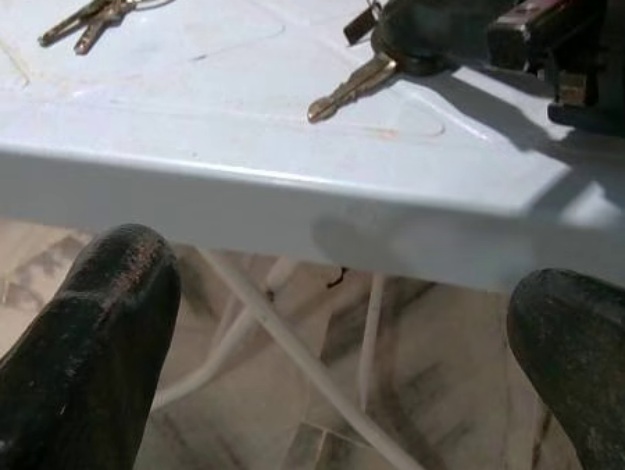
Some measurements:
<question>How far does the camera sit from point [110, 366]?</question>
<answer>Approximately 2.7in</answer>
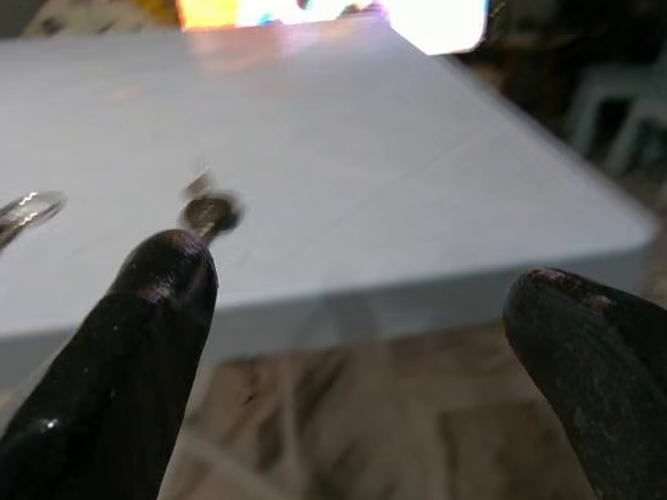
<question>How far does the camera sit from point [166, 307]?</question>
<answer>Approximately 3.0in</answer>
